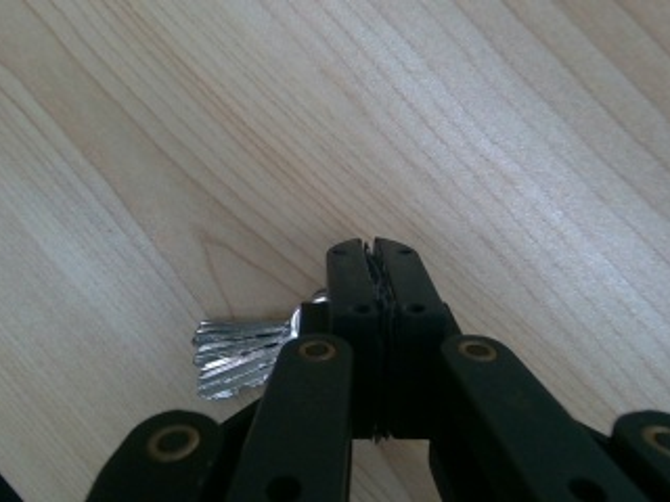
Question: I want to know how far the wooden table seen at (534, 134) is from the camera. Report lengths in m. Format: JSON
Answer: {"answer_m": 0.119}

Question: I need to know: is the point at (459, 193) nearer the camera than the point at (499, 379) is? Format: JSON
Answer: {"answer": false}

Question: Find the distance between the point at (36, 61) and the camera. Report lengths in m. Format: JSON
Answer: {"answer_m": 0.133}

Question: What's the range from the camera to the point at (564, 266)? Report lengths in m. Format: JSON
Answer: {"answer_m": 0.120}

Question: If I drew a straight line from the wooden table seen at (534, 134) to the point at (499, 379), how long would it be? Report lengths in m. Format: JSON
Answer: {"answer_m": 0.079}

